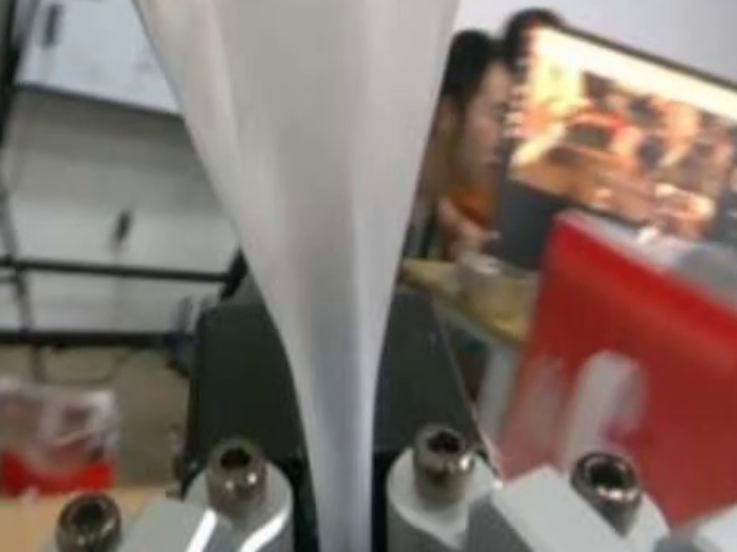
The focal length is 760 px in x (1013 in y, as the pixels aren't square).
Operator: Roughly how much farther back than the surface at (x=556, y=435) is the surface at (x=630, y=108) in m?
Robot: 1.05
Operator: I wonder if the surface at (x=103, y=424) is further away from the camera than the surface at (x=537, y=360). Answer yes or no.
Robot: Yes
Operator: Please report the distance between the lens and the surface at (x=116, y=91). In m, please.
Robot: 2.34
Operator: I want to know how far the surface at (x=651, y=205) is from the camera. In m, please.
Robot: 1.53
Operator: quick q: the surface at (x=628, y=343) under 0.2 meters from the cam? Answer yes or no.
Robot: No
Operator: The surface at (x=628, y=343) from the surface at (x=630, y=108), distance in m?
Robot: 1.18
